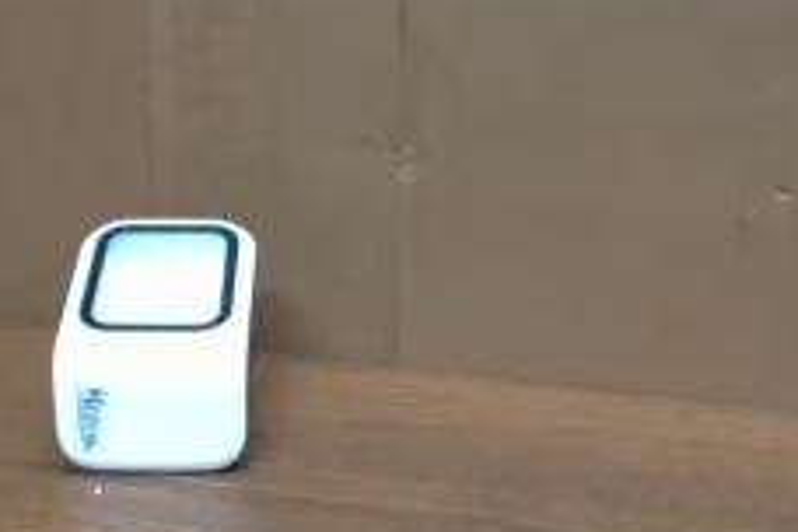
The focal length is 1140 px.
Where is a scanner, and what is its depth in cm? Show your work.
Position in the image: (159, 348)
Endpoints: (55, 340), (251, 349)
Size in pixels = √((251 − 55)² + (349 − 340)²) = 196 px
True size ≈ 9.1 cm
Distance from the camera = focal length × true size / size in pixels = 1140 × 9.1 / 196 = 52.9 cm
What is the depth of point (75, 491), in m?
0.522
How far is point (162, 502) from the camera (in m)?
0.512
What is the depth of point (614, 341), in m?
0.616
